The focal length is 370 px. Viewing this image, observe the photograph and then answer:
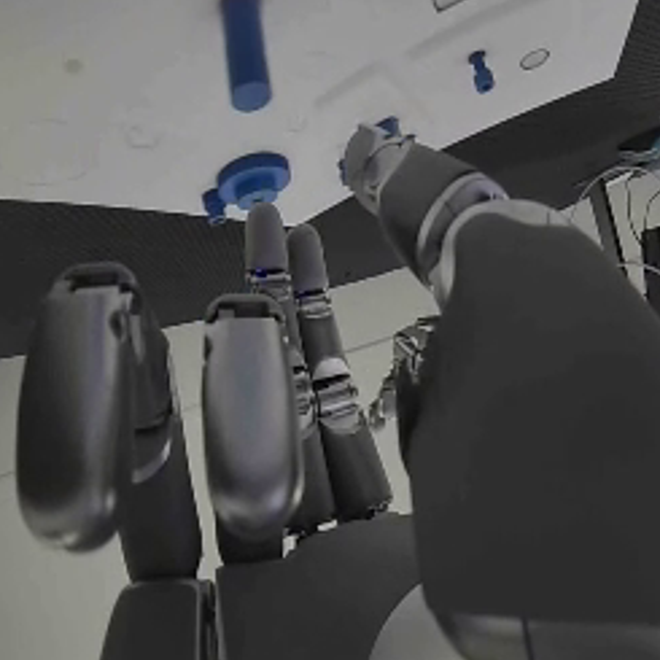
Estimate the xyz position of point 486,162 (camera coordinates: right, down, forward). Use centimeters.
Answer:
(20.3, -17.9, 42.8)

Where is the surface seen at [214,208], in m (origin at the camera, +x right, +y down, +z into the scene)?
(-0.102, -0.082, 0.302)

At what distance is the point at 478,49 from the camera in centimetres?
19.0

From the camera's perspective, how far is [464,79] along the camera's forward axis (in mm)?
222

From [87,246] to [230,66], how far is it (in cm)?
29.5

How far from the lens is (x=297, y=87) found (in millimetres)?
202

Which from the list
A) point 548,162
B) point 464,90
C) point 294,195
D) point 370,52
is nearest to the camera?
point 370,52

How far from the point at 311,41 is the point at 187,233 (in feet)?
0.91

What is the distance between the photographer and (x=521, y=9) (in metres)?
0.15

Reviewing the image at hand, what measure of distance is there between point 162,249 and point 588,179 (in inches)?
34.72

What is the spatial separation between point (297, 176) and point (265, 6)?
0.620 feet

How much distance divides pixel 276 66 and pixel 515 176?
0.49 metres

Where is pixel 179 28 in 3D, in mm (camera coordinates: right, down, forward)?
(-72, -104, 135)

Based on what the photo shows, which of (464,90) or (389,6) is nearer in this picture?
(389,6)

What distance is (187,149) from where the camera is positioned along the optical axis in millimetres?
233

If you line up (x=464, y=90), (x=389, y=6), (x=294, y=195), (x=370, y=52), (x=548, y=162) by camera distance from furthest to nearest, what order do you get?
1. (x=548, y=162)
2. (x=294, y=195)
3. (x=464, y=90)
4. (x=370, y=52)
5. (x=389, y=6)

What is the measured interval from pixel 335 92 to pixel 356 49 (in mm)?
38

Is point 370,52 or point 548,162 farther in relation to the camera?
point 548,162

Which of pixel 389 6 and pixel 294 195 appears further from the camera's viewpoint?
pixel 294 195

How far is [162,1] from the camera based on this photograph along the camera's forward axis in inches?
4.68

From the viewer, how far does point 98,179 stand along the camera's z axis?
227mm

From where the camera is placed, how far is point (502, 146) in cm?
38.4

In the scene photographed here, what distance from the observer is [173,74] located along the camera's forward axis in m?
0.16
